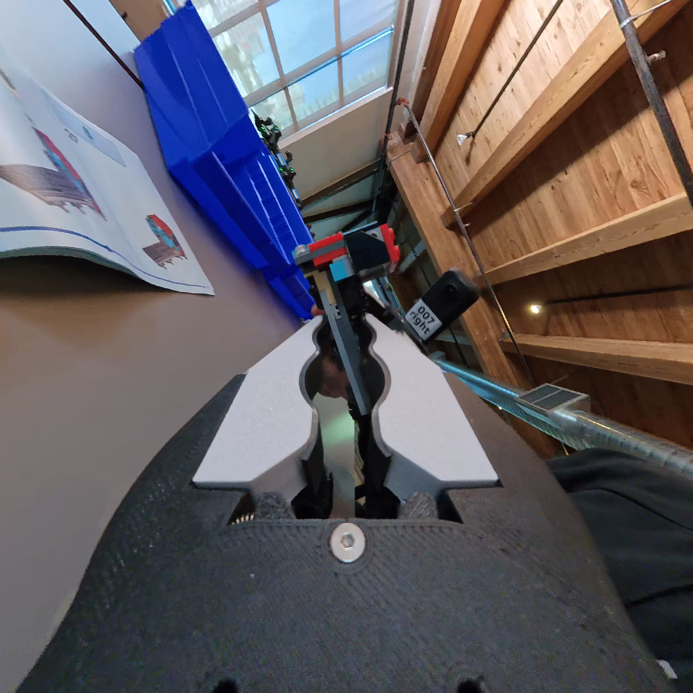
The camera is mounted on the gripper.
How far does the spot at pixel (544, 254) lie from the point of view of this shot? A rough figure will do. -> Depth: 3.18 meters.
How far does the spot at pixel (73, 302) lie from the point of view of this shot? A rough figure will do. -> Depth: 0.12 meters.
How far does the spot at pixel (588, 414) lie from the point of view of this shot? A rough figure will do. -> Depth: 2.88 meters.
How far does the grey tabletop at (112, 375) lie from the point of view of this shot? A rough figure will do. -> Depth: 0.12 meters.
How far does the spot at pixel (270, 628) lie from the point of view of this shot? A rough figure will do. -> Depth: 0.04 meters.
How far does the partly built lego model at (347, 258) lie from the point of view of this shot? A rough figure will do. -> Depth: 0.13 meters.
